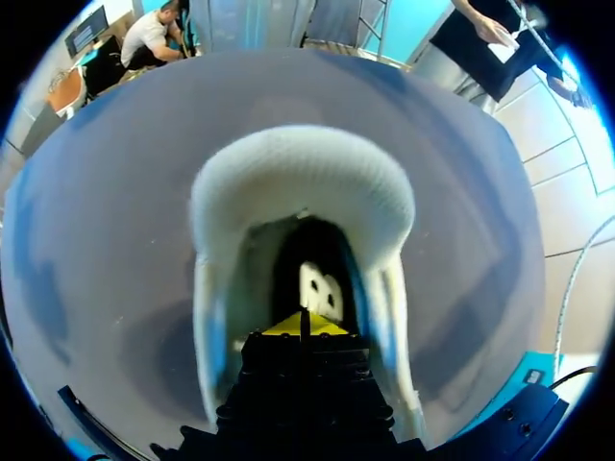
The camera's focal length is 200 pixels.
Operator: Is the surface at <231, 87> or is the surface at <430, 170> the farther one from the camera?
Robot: the surface at <430, 170>
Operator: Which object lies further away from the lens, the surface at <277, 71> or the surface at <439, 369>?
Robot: the surface at <277, 71>
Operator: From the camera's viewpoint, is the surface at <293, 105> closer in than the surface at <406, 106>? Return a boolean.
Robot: true
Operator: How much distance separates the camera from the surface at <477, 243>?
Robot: around 18.7 centimetres
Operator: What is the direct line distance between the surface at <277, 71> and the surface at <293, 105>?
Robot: around 6.5 centimetres
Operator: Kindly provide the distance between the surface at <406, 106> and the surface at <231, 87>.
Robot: around 21.8 centimetres
